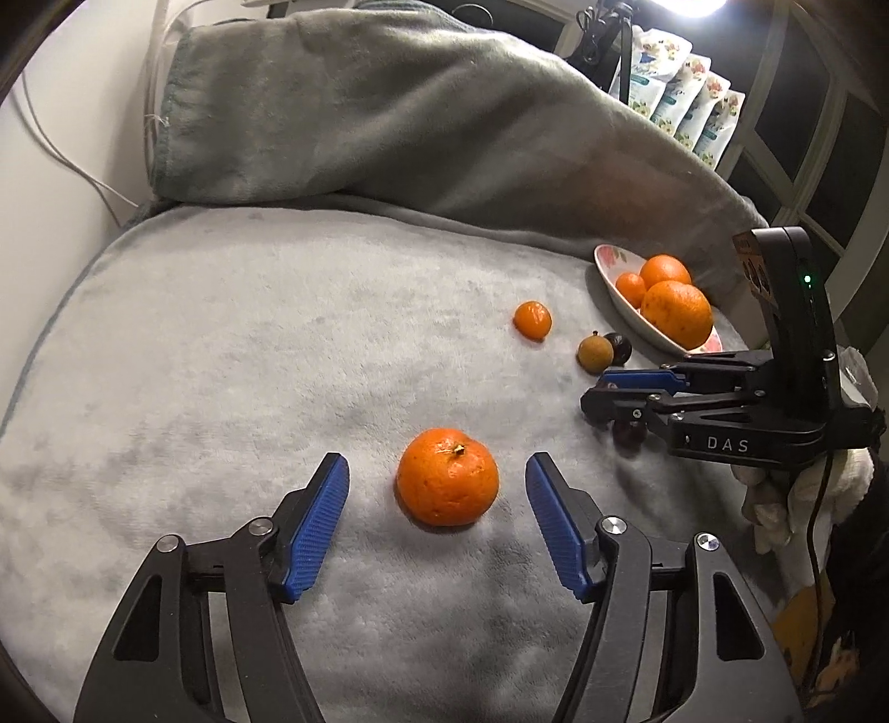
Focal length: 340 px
[INFO] the tangerine at <677, 310> camera distance: 23 centimeters
[INFO] gripper opening for the small orange fruit at <449, 478>: 4 centimeters
[INFO] camera-nearest of the small orange fruit at <449, 478> and the grey blanket at <424, 111>: The small orange fruit
